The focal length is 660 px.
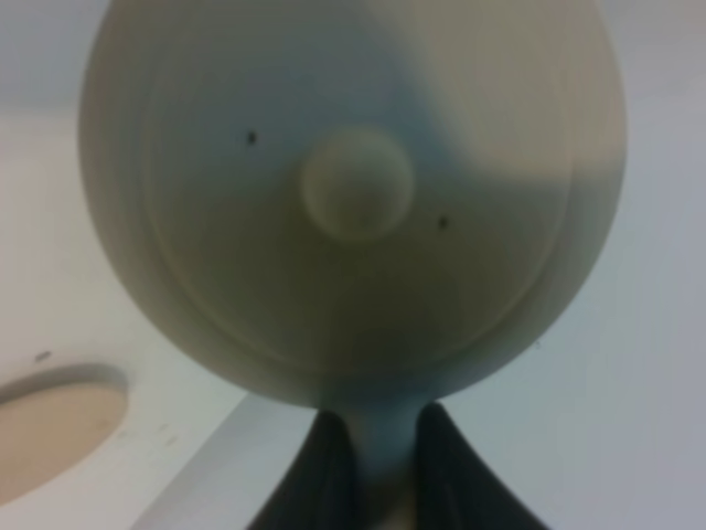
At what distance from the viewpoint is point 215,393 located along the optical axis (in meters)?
0.470

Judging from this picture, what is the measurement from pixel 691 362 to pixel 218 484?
1.360 feet

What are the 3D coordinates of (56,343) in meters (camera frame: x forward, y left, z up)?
(0.287, 0.125, -0.032)

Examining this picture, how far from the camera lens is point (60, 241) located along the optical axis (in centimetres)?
23.6

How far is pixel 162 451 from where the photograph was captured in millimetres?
501

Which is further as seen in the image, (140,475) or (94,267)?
(140,475)

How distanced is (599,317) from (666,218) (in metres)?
0.068

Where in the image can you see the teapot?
[353,199]

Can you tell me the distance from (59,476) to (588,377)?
325 mm

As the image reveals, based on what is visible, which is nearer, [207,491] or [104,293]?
[104,293]

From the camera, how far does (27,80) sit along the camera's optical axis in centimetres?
17.8

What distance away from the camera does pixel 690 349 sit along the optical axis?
356 millimetres

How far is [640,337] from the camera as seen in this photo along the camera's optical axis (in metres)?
0.370

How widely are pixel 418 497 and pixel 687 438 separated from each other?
0.330 metres

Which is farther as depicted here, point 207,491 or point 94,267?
point 207,491

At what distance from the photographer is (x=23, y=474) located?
348 millimetres

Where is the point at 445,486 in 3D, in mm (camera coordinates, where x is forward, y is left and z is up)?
(88, -12, -28)

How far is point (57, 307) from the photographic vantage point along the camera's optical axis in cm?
26.7
